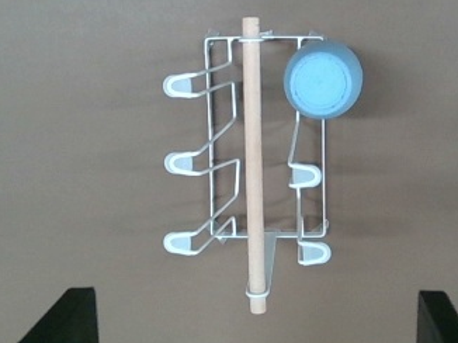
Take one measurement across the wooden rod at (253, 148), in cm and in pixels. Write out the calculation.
Real size: about 25.0 cm
Edge pixels: (250, 17), (257, 313)
Apparent size = sqrt((257 - 250)^2 + (313 - 17)^2) = 296 px
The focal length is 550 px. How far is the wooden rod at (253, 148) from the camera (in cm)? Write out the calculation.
Depth = focal length * real size / apparent size = 550 * 25.0 / 296 = 46.5 cm
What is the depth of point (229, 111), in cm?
61.8
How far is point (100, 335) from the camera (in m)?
0.662
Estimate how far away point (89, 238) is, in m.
0.645
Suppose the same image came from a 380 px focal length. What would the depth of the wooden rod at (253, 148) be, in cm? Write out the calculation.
Depth = focal length * real size / apparent size = 380 * 25.0 / 296 = 32.1 cm
